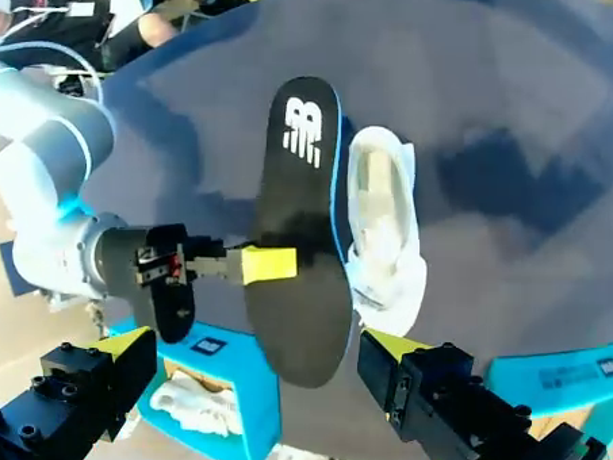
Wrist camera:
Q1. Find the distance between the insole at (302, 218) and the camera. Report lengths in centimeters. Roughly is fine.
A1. 21 centimeters

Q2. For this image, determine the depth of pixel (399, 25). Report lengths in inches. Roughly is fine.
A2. 13 inches

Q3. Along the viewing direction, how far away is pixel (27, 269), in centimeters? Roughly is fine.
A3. 23 centimeters

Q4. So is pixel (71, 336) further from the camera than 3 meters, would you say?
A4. no

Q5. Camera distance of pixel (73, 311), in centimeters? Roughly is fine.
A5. 177 centimeters

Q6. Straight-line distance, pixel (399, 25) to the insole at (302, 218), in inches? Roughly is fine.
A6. 14 inches

